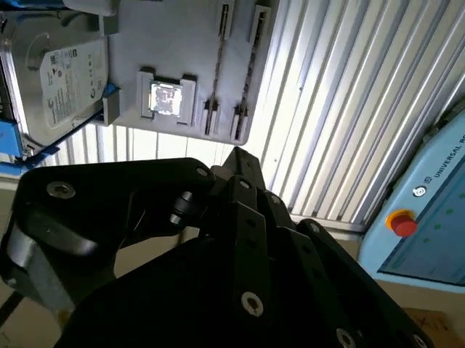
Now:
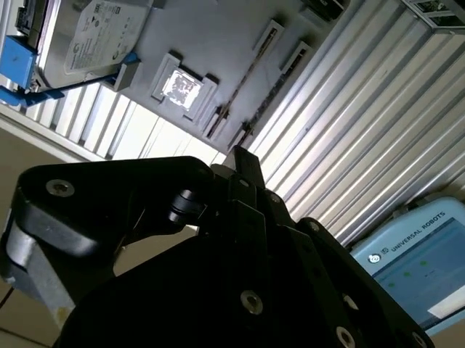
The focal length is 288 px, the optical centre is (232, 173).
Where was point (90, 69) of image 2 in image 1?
[74, 116]
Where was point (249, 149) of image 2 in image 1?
[252, 130]
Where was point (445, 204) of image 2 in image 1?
out of view
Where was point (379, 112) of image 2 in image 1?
[368, 42]
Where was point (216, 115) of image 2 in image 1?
[205, 111]
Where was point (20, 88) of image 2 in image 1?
[17, 157]
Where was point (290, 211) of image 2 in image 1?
[316, 174]
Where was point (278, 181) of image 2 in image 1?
[293, 149]
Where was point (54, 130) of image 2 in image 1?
hidden
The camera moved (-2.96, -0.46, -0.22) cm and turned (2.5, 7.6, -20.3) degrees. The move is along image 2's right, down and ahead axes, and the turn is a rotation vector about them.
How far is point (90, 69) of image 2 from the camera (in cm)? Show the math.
Same point in image 1: (74, 116)
Lens distortion: small
Corrected for the turn = (74, 116) rotated by (-2.5, -7.6, 20.3) degrees = (54, 63)
Shift in x = 54 - 90 = -36 px
Pixels from centre = 54 - 232 = -178 px
Depth = (focal length * move right - pixels from centre * move ahead) / shift = (288 * (-2.96) - (-178) * (-0.22)) / (-36) = (-852.48 - 39.16) / (-36) = -891.64 / (-36) = 24.8 cm
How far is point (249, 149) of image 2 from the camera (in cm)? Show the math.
Same point in image 1: (252, 130)
Lens distortion: small
Corrected for the turn = (252, 130) rotated by (-2.5, -7.6, 20.3) degrees = (226, 145)
Shift in x = 226 - 249 = -23 px
Pixels from centre = 226 - 232 = -6 px
Depth = (focal length * move right - pixels from centre * move ahead) / shift = (288 * (-2.96) - (-6) * (-0.22)) / (-23) = (-852.48 - 1.32) / (-23) = -853.8 / (-23) = 37.1 cm
